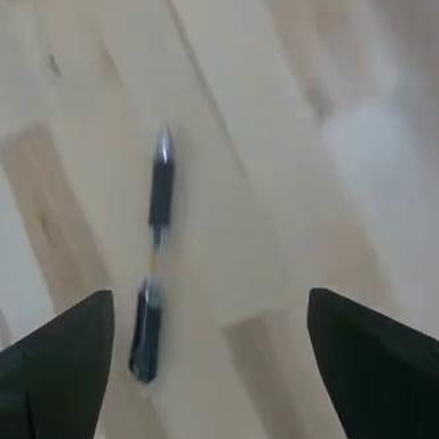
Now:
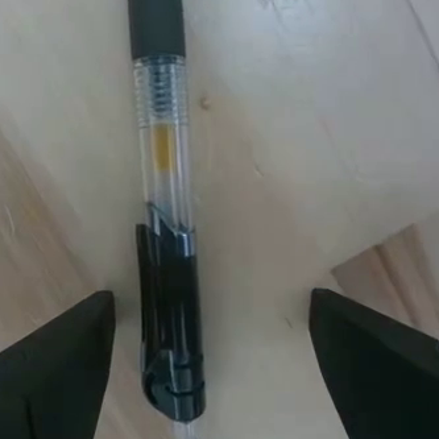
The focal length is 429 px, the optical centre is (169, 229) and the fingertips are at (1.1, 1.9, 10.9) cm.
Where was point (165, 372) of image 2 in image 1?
[137, 357]
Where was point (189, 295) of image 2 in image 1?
[155, 324]
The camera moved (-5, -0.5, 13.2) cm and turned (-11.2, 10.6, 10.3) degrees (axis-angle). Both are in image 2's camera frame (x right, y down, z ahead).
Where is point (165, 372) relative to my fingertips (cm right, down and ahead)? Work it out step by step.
Match in image 1: (137, 357)
Lens distortion: small
With the camera's turn undone = (137, 357) rotated by (11.2, -10.6, -10.3) degrees = (74, 283)
Disparity in x = 74 - 165 = -91 px
Pixels from centre = 74 - 169 = -95 px
Depth = (focal length * move right - pixels from centre * move ahead) / disparity = (429 * (-5) - (-95) * 13.2) / (-91) = (-2145 - (-1254)) / (-91) = -891 / (-91) = 9.8 cm
Right of the camera = (x - centre x) * depth / focal length = (165 - 169) * 9.8 / 429 = -0.1 cm
Down from the camera = (y - centre y) * depth / focal length = (372 - 229) * 9.8 / 429 = 3.3 cm
Offset = (right, down, depth) - fingertips = (-0.1, 3.3, 9.8) - (1.1, 1.9, 10.9) = (-1.2, 1.4, -1.1) cm
Would closing now pinch that exact spot? yes
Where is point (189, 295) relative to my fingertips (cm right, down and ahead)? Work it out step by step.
Match in image 1: (155, 324)
Lens distortion: small
With the camera's turn undone = (155, 324) rotated by (11.2, -10.6, -10.3) degrees = (85, 248)
Disparity in x = 85 - 189 = -104 px
Pixels from centre = 85 - 169 = -84 px
Depth = (focal length * move right - pixels from centre * move ahead) / disparity = (429 * (-5) - (-84) * 13.2) / (-104) = (-2145 - (-1108.8)) / (-104) = -1036.2 / (-104) = 10.0 cm
Right of the camera = (x - centre x) * depth / focal length = (189 - 169) * 10.0 / 429 = 0.5 cm
Down from the camera = (y - centre y) * depth / focal length = (295 - 229) * 10.0 / 429 = 1.5 cm
Offset = (right, down, depth) - fingertips = (0.5, 1.5, 10.0) - (1.1, 1.9, 10.9) = (-0.6, -0.4, -0.9) cm
Would closing now pinch that exact spot? yes
